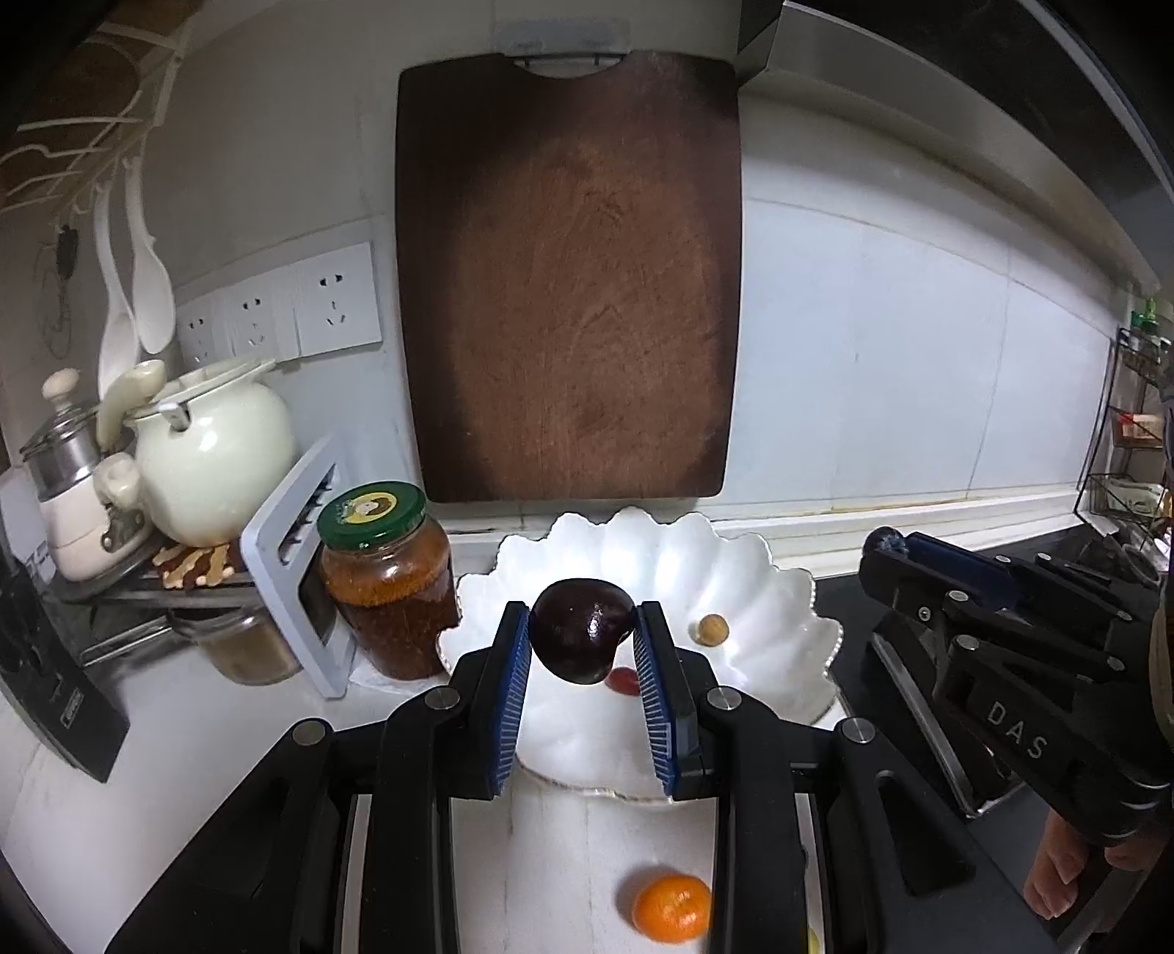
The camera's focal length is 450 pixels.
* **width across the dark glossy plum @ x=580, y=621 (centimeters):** 2.4
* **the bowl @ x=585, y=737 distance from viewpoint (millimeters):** 285
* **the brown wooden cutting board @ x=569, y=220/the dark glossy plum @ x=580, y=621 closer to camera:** dark glossy plum
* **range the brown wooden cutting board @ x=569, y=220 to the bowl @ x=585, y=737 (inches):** 14.7
